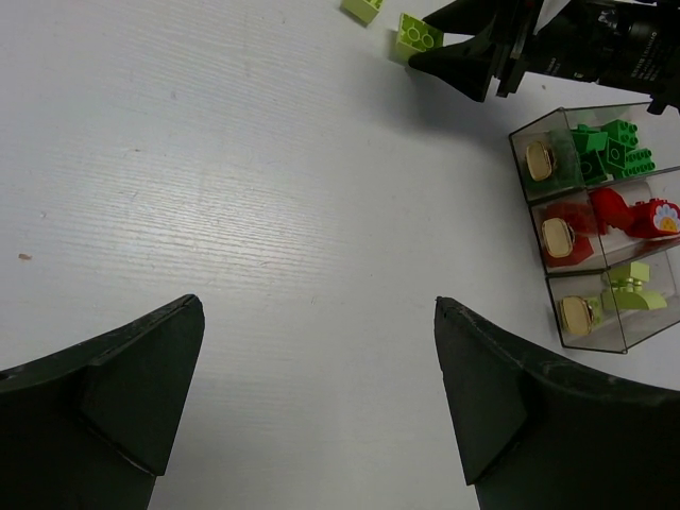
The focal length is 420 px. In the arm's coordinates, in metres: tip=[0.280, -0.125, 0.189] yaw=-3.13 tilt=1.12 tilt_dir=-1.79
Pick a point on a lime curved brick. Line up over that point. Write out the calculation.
Lime curved brick: pixel (417, 37)
Spot straight below the gripper: (223, 319)
Gap right in the picture ≈ 0.155 m
Gap up in the picture ≈ 0.262 m
Picture right, in the arm's axes = (cos(yaw), sin(yaw)) = (cos(-3.13), sin(-3.13)) = (-1.000, -0.012)
Picture up, in the arm's axes = (-sin(yaw), cos(yaw)) = (0.012, -1.000)
Move = gap right * picture right + gap up * picture up = 0.155 * (-1.000, -0.012) + 0.262 * (0.012, -1.000) = (-0.152, -0.264) m
Goal = tip + move = (0.280, -0.125) + (-0.152, -0.264) = (0.128, -0.389) m
Length of the move = sqrt((-0.152)^2 + (-0.264)^2) = 0.305 m
Lined up before the move (within 0.02 m)? 0.305 >= 0.02, so no
